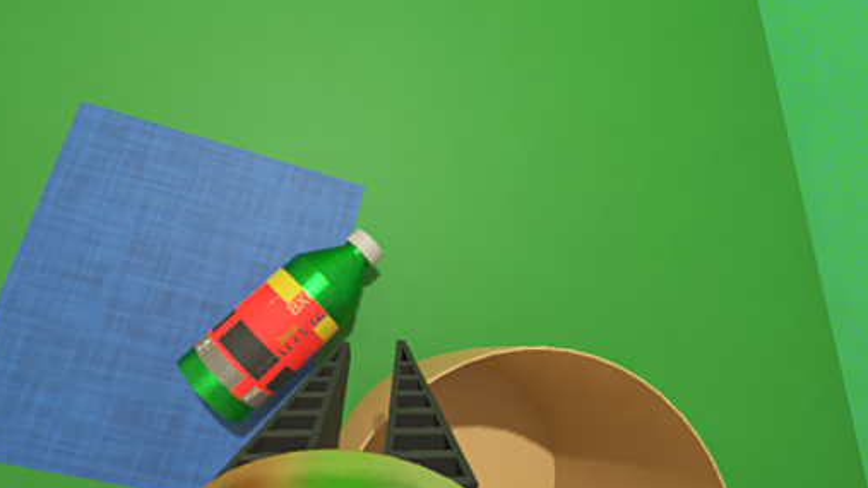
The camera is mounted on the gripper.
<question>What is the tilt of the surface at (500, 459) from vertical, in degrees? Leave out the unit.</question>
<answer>90</answer>
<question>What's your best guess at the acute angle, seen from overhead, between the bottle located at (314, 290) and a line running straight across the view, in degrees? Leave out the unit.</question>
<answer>45</answer>
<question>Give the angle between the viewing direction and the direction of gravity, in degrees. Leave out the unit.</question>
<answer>17</answer>
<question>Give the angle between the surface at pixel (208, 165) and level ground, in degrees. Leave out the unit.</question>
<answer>0</answer>
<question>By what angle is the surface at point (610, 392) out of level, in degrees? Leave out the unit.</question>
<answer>87</answer>
